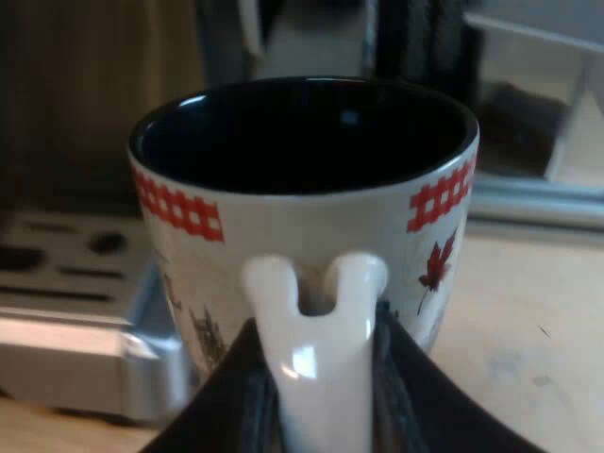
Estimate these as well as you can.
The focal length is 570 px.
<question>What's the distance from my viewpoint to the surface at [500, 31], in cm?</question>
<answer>Approximately 37.5 cm</answer>
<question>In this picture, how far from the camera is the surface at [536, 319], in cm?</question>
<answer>Approximately 35.9 cm</answer>
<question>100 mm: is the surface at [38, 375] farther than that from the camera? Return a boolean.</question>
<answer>True</answer>
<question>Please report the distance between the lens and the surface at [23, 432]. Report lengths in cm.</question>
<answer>Approximately 29.7 cm</answer>
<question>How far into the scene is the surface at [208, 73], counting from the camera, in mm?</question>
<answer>Approximately 332 mm</answer>
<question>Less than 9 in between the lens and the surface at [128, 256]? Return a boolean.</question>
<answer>False</answer>
